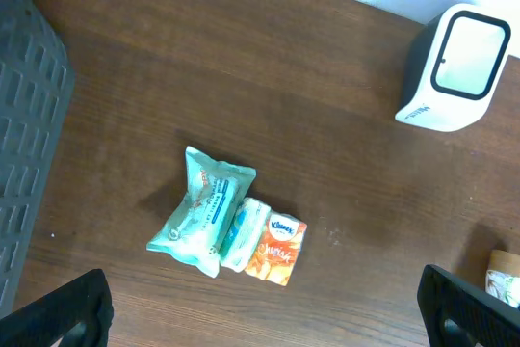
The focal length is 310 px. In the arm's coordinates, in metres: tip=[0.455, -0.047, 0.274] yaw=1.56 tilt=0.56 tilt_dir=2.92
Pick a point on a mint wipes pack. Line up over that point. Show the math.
Mint wipes pack: at (190, 237)
Spot straight below the gripper: (236, 226)
Offset right in the picture ≈ -0.047 m
Offset up in the picture ≈ -0.011 m
Picture right, in the arm's axes = (cos(yaw), sin(yaw)) = (cos(1.56), sin(1.56)) = (0.011, 1.000)
Picture up, in the arm's axes = (-sin(yaw), cos(yaw)) = (-1.000, 0.011)
Move = offset right * picture right + offset up * picture up = -0.047 * (0.011, 1.000) + (-0.011) * (-1.000, 0.011) = (0.010, -0.047) m
New position = tip + move = (0.455, -0.047) + (0.010, -0.047) = (0.465, -0.094) m
Distance to move = sqrt(0.010^2 + (-0.047)^2) = 0.048 m
Lined up before the move (within 0.02 m)? 0.048 >= 0.02, so no
